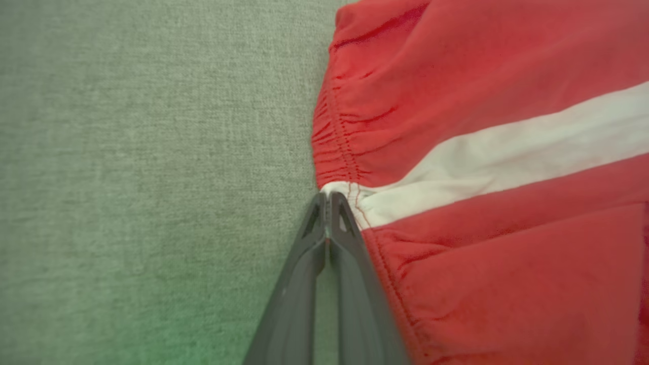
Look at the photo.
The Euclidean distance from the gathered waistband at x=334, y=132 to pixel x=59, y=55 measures 120 millimetres.
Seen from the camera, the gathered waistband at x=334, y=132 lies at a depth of 108 millimetres.
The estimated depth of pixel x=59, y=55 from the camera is 94 millimetres.
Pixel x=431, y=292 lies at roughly 92 millimetres from the camera.
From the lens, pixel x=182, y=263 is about 86 millimetres away.
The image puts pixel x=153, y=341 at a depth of 79 millimetres.
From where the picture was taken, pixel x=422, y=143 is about 108 millimetres away.
